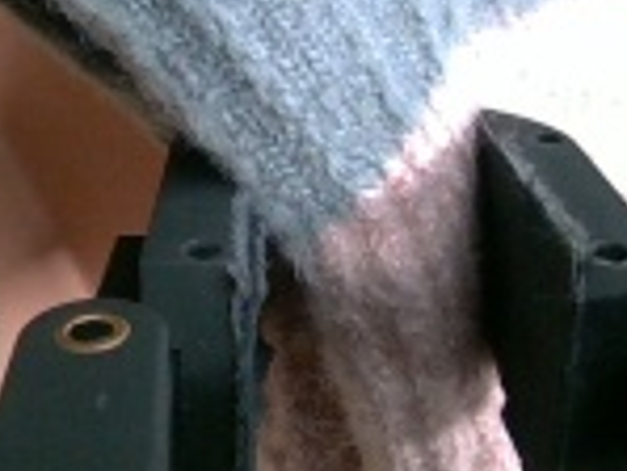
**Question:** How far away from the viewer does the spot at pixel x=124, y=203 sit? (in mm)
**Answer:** Roughly 224 mm

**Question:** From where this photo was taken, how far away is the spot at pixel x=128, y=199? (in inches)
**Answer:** Roughly 8.8 in

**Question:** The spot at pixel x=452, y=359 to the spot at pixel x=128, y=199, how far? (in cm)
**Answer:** Roughly 14.2 cm

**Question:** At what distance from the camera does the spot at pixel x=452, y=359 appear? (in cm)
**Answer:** Roughly 9.6 cm

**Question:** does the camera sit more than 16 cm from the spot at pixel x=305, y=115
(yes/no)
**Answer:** No

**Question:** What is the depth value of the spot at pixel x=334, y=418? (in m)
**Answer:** Roughly 0.100 m

